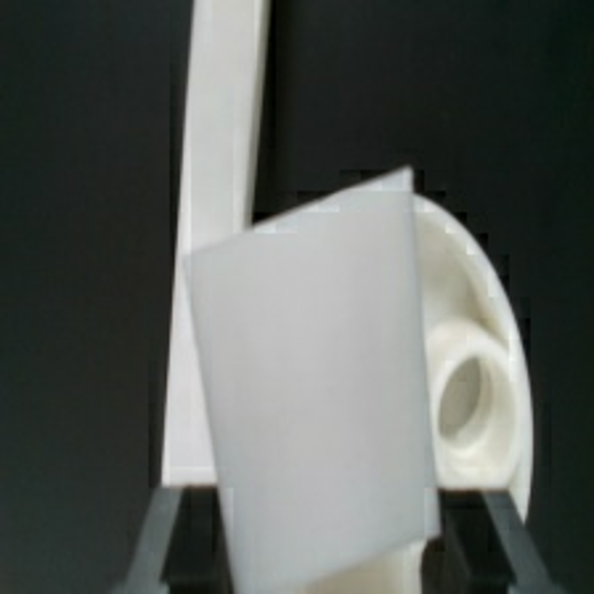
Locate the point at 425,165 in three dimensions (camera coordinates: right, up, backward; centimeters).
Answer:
(4.8, 2.7, -16.1)

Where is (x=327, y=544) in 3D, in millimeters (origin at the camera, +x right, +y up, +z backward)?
(7, -36, -105)

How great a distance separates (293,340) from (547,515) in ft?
0.438

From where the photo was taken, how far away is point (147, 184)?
0.524ft

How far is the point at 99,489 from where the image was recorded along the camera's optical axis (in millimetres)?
169

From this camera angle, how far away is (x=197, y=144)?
0.129 metres

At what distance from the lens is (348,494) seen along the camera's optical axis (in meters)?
0.104

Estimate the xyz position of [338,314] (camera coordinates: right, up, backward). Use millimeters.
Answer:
(9, -3, -100)

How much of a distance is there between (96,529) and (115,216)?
0.072 m

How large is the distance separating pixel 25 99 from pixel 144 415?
0.262 feet

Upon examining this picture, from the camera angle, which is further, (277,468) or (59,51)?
(59,51)

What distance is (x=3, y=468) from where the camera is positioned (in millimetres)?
167

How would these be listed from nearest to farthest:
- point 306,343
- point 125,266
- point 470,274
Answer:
point 306,343, point 470,274, point 125,266

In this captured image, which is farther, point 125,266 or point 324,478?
point 125,266

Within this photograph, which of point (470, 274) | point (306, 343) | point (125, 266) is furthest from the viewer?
point (125, 266)

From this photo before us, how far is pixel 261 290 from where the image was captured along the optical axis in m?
0.099

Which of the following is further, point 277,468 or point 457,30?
point 457,30

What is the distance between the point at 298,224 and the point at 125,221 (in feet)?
0.300

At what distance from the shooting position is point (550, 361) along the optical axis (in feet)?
0.549

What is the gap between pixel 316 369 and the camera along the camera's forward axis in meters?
0.101

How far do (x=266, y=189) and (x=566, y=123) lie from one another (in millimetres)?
115

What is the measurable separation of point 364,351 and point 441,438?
0.075 m

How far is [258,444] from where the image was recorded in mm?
103
